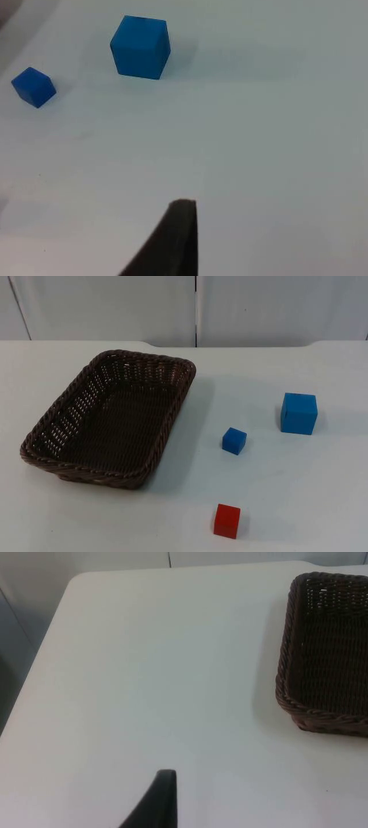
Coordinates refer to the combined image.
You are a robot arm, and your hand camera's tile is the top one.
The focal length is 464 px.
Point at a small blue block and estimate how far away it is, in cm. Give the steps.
Location: (34, 87)
Edges: (21, 72), (46, 101)
Size in pixels = √((46 - 21)² + (101 - 72)²) = 38 px
Real size ≈ 4.0 cm
Depth = focal length · real size / size in pixels = 464 · 4.0 / 38 = 48.8 cm
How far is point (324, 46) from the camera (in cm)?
55.8
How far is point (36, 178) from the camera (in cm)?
45.6
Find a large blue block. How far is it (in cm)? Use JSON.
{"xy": [140, 47], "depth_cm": 49.8}
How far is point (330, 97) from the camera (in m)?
0.506
